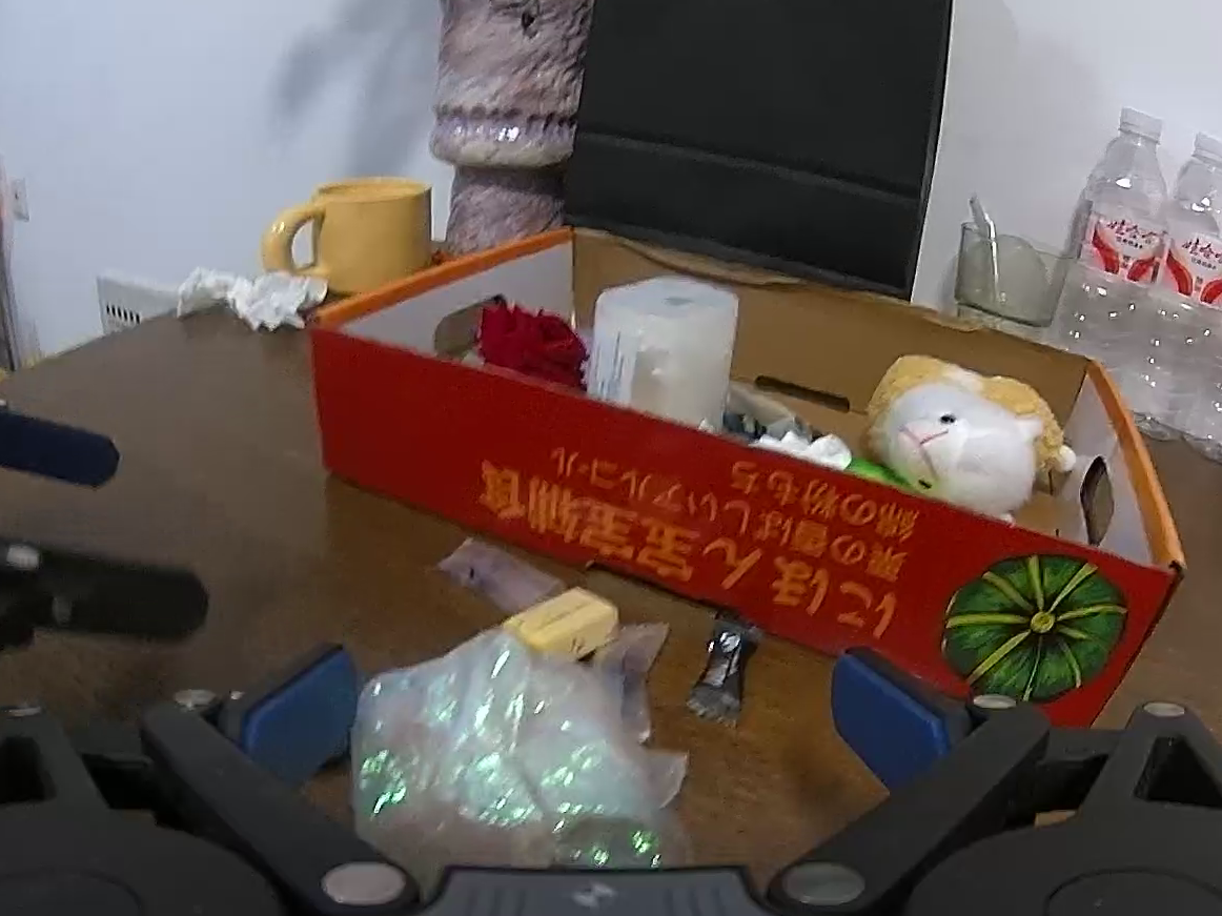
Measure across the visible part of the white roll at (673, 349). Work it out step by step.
True size: about 6.2 cm
Edge pixels: (589, 338), (732, 358)
Size in the image = sqrt((732 - 589)^2 + (358 - 338)^2) = 144 px
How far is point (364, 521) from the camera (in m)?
0.310
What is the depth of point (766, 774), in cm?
21.3
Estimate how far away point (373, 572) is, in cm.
28.1
